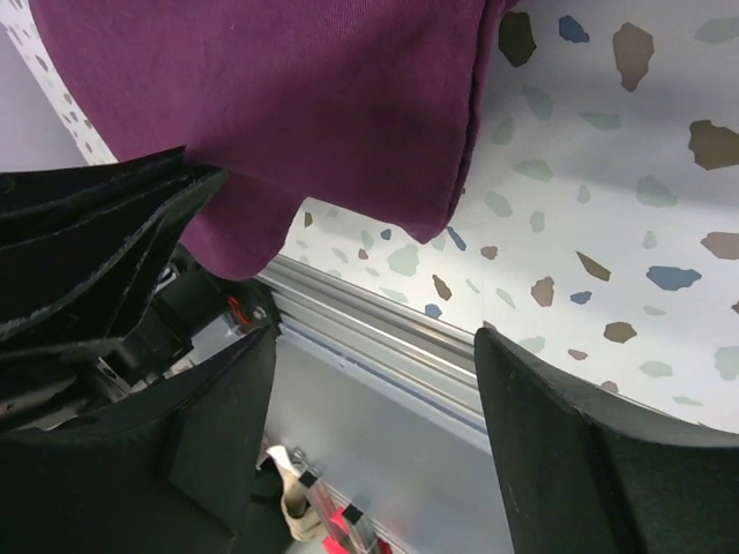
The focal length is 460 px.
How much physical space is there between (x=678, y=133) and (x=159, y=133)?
227 mm

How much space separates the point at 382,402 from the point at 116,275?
0.321m

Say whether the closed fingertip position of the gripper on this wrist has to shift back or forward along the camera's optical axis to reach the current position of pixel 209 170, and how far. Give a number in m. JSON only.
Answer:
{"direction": "forward", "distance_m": 0.025}

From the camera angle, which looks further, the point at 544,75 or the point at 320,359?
the point at 320,359

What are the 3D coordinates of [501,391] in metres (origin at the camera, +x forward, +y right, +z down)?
(0.119, 0.032, 0.028)

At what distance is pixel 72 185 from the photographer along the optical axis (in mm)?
137

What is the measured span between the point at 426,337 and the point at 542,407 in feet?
0.782

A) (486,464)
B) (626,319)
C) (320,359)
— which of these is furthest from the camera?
(320,359)

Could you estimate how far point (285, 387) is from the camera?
0.607 metres

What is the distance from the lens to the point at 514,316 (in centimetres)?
25.6

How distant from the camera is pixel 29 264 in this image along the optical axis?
0.113 meters

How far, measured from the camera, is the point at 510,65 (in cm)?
17.3

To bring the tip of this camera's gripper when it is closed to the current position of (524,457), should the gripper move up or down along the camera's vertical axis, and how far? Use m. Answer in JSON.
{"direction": "down", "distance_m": 0.021}

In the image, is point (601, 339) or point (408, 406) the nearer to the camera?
point (601, 339)

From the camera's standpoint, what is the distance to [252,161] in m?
0.165

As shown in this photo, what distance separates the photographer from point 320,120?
0.151m

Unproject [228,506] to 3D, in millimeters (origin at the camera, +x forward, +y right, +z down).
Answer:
(103, -34, 51)

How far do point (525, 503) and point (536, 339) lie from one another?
0.547ft

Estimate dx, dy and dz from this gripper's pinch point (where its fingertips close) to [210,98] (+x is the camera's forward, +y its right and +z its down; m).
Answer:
(0.007, -0.057, -0.082)

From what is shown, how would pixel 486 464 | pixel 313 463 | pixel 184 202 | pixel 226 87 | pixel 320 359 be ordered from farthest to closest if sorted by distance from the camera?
pixel 313 463 → pixel 320 359 → pixel 486 464 → pixel 184 202 → pixel 226 87

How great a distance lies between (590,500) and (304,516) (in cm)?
207.8

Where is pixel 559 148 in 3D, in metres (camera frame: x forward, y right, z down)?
(0.182, 0.073, -0.055)

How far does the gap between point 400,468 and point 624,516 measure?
0.490m

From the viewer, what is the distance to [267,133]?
0.509 feet

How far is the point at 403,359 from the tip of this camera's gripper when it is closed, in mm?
221

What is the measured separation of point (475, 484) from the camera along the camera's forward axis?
41.8 cm
